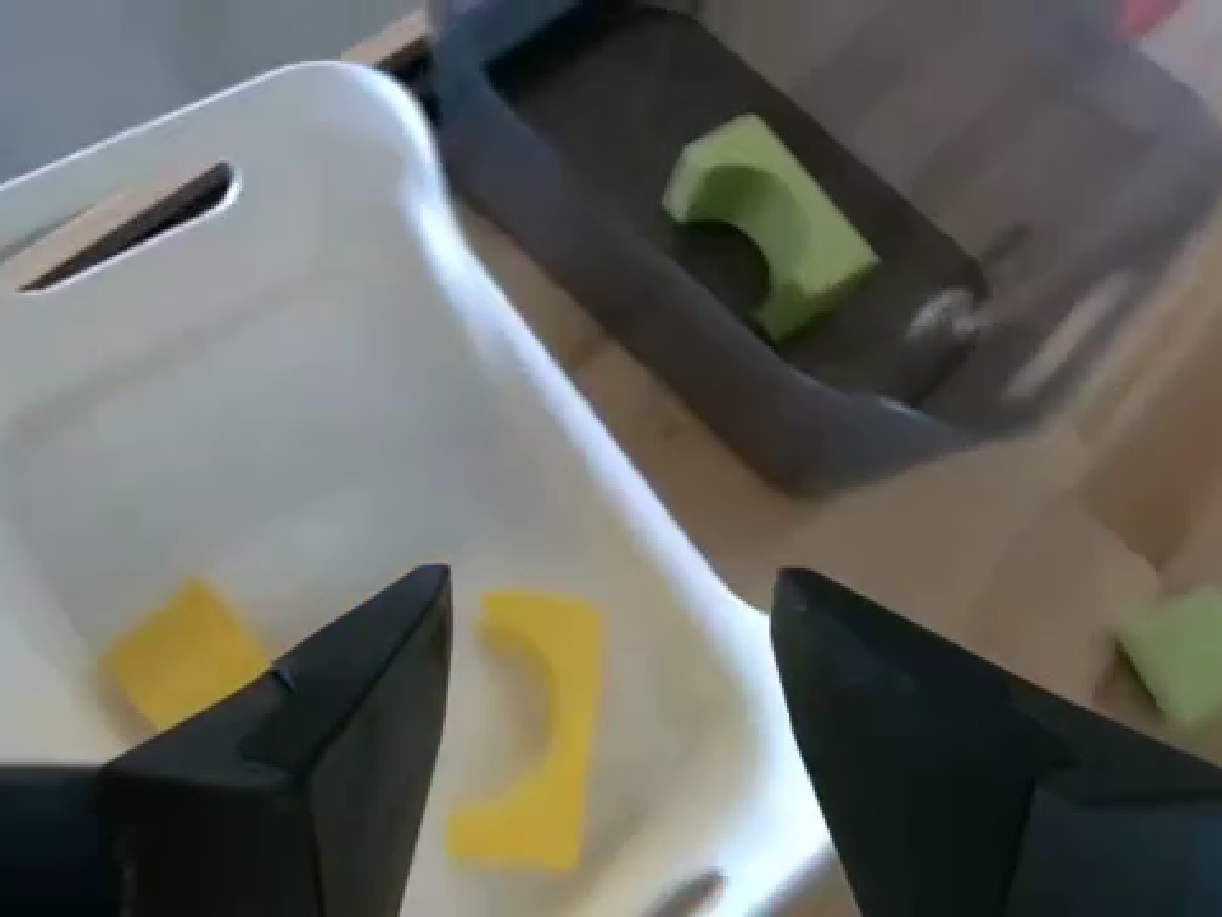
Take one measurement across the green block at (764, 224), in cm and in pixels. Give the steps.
Physical size ≈ 6.8 cm
Endpoints: (694, 140), (831, 305)
Size in the image = √((831 - 694)² + (305 - 140)²) = 214 px
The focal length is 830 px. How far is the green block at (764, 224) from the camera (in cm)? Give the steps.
Depth = focal length · physical size / size in the image = 830 · 6.8 / 214 = 26.4 cm
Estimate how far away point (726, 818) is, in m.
0.183
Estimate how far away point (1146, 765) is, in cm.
6.0
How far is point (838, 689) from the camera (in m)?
0.089
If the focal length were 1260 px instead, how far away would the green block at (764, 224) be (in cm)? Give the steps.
Depth = focal length · physical size / size in the image = 1260 · 6.8 / 214 = 40.0 cm
